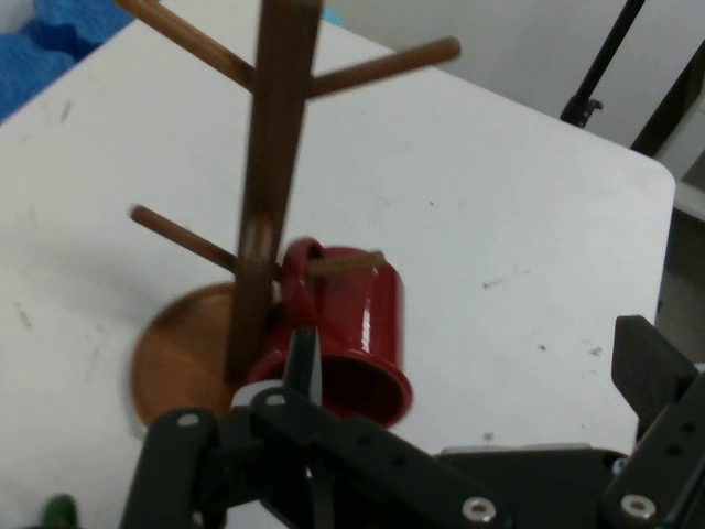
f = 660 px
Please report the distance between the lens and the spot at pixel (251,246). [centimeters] It's about 32.7 centimeters away.
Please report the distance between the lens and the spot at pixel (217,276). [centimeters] It's about 53.5 centimeters away.
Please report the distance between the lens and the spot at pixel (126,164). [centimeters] It's about 58.9 centimeters away.
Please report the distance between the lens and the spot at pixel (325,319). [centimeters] It's about 37.8 centimeters away.
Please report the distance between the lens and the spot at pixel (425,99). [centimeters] It's about 74.1 centimeters away.
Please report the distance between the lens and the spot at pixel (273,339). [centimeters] It's about 38.6 centimeters away.
